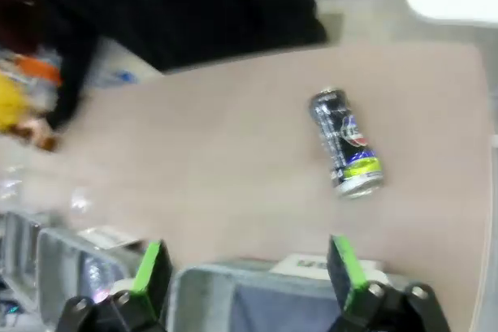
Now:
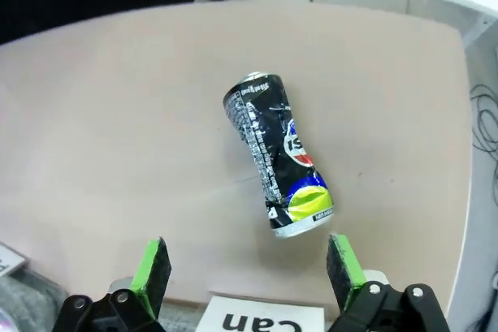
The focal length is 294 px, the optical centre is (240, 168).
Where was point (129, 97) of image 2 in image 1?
[244, 113]
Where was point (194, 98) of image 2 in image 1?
[290, 113]
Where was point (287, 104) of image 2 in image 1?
[348, 107]
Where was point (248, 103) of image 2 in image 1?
[323, 107]
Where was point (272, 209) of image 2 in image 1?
[339, 170]
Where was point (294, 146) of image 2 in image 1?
[354, 132]
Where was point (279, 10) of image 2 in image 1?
[346, 52]
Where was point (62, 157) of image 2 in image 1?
[189, 155]
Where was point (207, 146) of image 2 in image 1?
[299, 143]
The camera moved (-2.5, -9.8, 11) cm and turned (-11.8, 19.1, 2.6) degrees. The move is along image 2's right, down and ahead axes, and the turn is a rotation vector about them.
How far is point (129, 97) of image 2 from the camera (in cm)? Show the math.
In image 1: (244, 113)
Lens distortion: too large to triangulate
Depth by eye ~ 31.0 cm
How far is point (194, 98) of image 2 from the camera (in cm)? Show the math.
In image 1: (290, 113)
Lens distortion: small
With the camera's turn undone = (290, 113) rotated by (11.8, -19.1, -2.6) degrees = (187, 46)
Disparity in y = 46 - 98 = -52 px
Pixels from centre = 46 - 168 = -122 px
Depth = (focal length * move down - pixels from centre * move ahead) / disparity = (294 * (-9.8) - (-122) * 11) / (-52) = (-2881.2 - (-1342)) / (-52) = -1539.2 / (-52) = 29.6 cm
